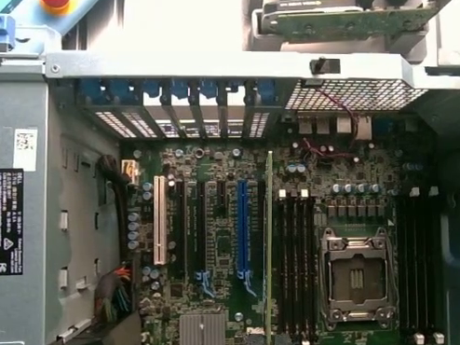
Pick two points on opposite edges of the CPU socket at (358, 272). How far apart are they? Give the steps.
True size ≈ 8.4 cm
Edges: (358, 238), (358, 321)
Size in pixels = 321 - 238 = 83 px
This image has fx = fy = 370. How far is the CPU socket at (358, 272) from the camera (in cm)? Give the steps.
Distance = focal length * true size / size in pixels = 370 * 8.4 / 83 = 37.4 cm
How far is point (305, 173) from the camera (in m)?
0.38
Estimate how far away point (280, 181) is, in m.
0.38
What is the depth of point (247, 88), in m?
0.27
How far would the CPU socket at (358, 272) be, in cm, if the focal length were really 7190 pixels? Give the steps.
Distance = focal length * true size / size in pixels = 7190 * 8.4 / 83 = 727.7 cm
